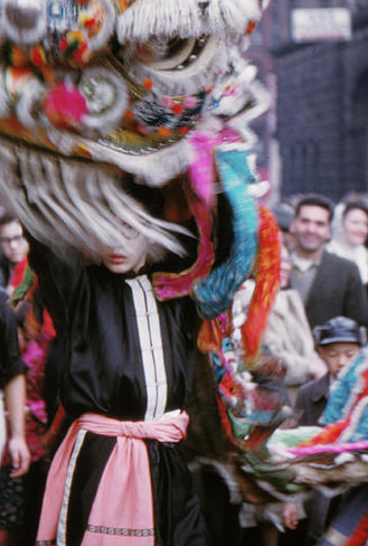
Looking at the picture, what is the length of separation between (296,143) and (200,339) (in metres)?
33.8

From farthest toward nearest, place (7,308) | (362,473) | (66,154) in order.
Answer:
(7,308) → (362,473) → (66,154)

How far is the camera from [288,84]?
38.2 meters

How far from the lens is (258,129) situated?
136 ft

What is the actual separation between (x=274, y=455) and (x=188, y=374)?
1.25ft

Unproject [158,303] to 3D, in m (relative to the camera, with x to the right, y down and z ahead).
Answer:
(-0.07, 0.08, 2.96)

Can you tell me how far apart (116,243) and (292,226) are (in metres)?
3.97

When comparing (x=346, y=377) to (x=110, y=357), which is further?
(x=346, y=377)

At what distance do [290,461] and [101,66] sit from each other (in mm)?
1311

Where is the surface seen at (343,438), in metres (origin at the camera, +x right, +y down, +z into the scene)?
(0.56, 0.58, 3.91)

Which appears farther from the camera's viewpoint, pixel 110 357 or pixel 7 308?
pixel 7 308

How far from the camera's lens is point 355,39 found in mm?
30720

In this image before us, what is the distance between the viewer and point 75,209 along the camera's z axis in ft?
8.99

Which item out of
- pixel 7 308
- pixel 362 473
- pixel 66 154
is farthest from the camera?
pixel 7 308

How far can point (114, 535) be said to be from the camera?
9.13ft

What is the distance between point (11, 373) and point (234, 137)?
1.96 m

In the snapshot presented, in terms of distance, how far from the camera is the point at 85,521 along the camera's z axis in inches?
111

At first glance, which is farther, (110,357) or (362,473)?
(362,473)

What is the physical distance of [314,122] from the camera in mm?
34388

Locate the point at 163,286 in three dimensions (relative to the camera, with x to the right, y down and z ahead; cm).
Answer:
(-5, 4, 296)

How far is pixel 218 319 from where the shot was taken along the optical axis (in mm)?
3058

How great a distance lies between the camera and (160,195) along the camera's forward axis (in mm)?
2989

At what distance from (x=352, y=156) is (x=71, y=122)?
29024 millimetres
